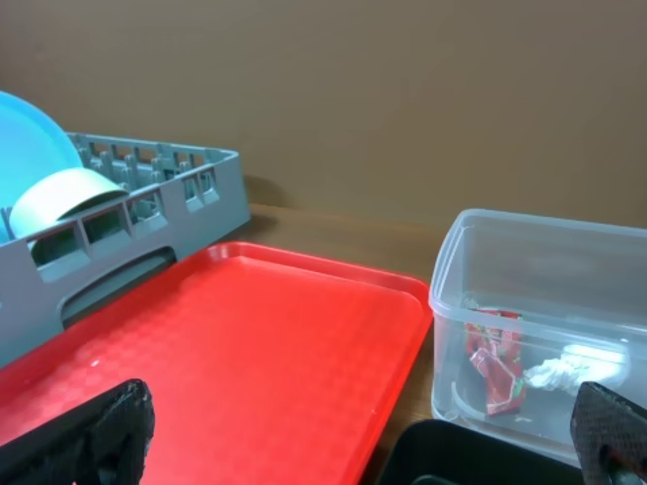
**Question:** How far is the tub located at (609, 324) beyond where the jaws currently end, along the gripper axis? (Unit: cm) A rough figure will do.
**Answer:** 28 cm.

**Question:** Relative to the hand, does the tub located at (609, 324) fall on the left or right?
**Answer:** Right.

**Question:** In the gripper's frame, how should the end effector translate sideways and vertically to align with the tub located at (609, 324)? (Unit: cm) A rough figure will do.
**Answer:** 24 cm right, then 18 cm down.

